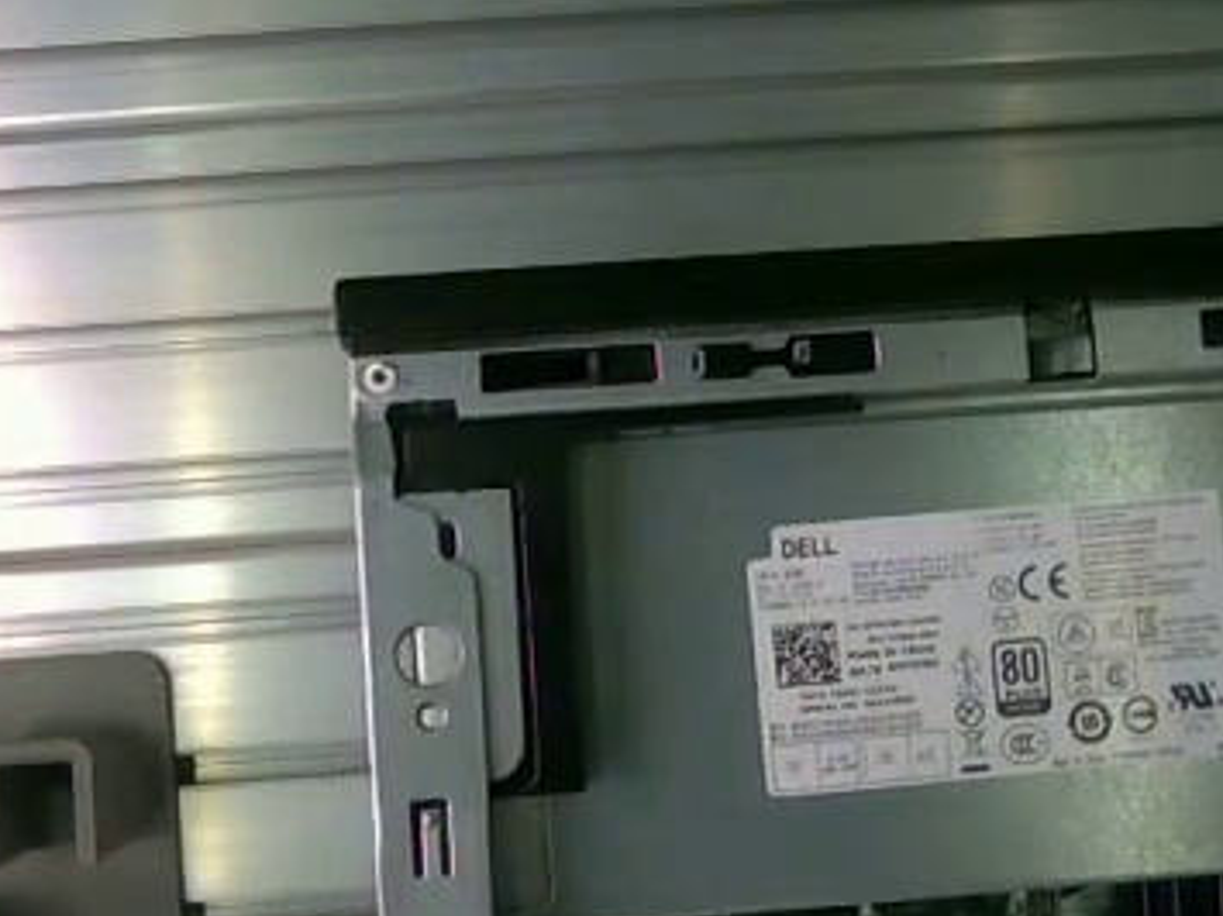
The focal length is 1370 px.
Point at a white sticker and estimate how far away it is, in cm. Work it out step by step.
Position in the image: (1018, 642)
Opposite edges: (983, 512), (1007, 776)
Size in the image = sqrt((1007 - 983)^2 + (776 - 512)^2) = 265 px
True size: about 4.2 cm
Depth = focal length * true size / size in the image = 1370 * 4.2 / 265 = 21.7 cm
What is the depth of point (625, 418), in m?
0.211
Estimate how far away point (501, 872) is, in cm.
21.2
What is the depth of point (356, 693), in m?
0.370
